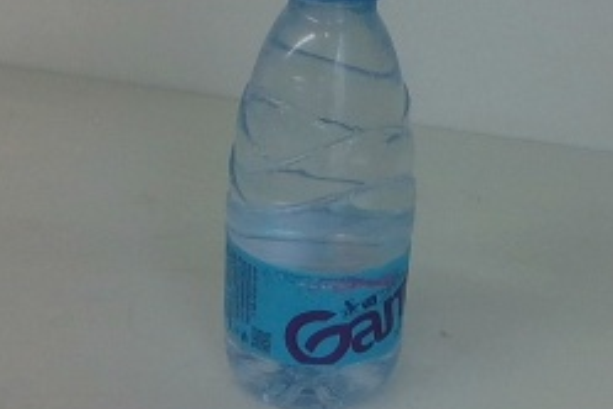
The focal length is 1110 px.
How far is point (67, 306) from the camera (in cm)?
45.9
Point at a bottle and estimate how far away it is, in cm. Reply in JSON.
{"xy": [321, 149], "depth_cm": 36.0}
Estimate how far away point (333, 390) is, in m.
0.402
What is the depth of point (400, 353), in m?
0.428
